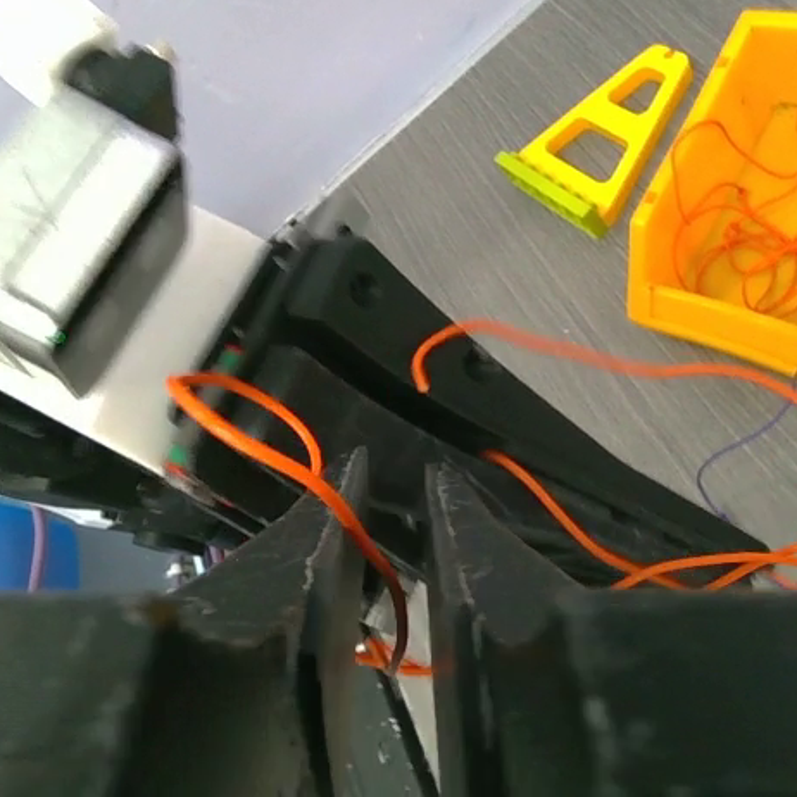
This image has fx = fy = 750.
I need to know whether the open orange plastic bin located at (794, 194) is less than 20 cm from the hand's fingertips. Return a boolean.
false
